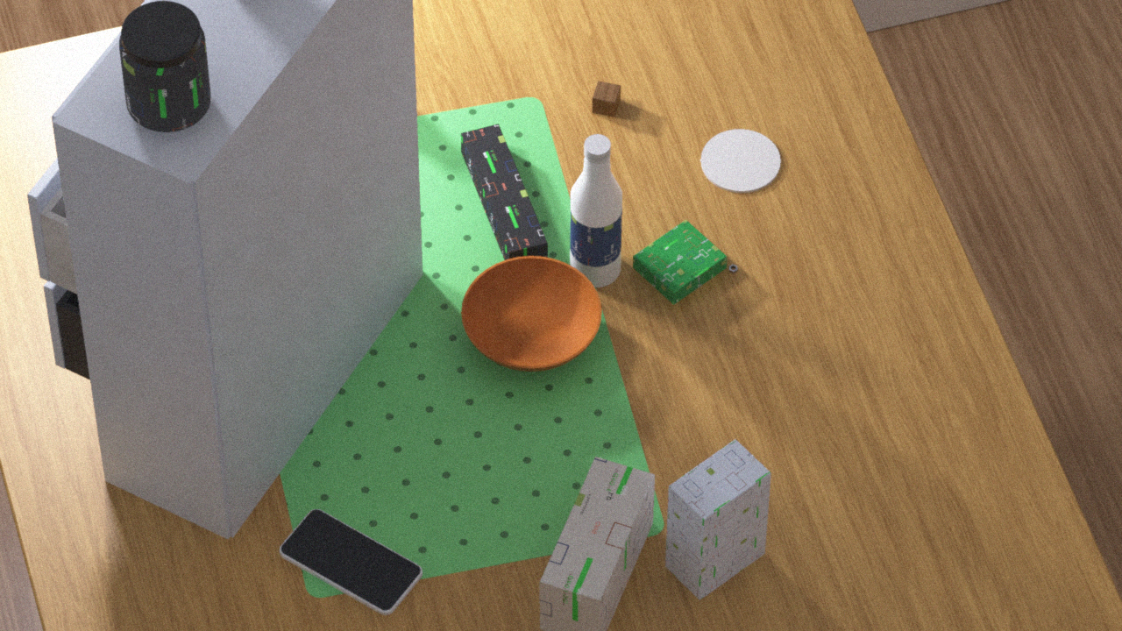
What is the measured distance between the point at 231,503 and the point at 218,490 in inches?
1.33

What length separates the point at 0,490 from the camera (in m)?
5.636

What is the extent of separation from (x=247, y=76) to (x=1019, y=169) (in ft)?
6.351

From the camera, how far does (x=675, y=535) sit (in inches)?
182.84

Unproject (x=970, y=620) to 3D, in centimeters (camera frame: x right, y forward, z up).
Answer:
(45.7, 467.2, -34.0)

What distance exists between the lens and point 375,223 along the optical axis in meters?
4.743

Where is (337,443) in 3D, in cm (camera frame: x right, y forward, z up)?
(-25.6, 481.3, -14.6)

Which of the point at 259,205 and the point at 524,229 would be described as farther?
the point at 524,229

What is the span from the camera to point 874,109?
5.115 metres

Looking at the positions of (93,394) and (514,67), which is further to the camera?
(514,67)

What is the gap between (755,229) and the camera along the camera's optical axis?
196.96 inches

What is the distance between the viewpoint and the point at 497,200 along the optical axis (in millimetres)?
4978

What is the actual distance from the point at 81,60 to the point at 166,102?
0.968 metres

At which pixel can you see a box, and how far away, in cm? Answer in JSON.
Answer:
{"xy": [502, 193], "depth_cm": 498.4}

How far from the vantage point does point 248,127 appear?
4.288 metres

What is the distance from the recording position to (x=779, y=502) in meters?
4.767

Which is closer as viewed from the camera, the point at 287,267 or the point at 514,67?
the point at 287,267

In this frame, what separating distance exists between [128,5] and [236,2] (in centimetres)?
181.9

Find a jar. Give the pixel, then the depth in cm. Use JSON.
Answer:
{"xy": [165, 67], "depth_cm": 417.4}
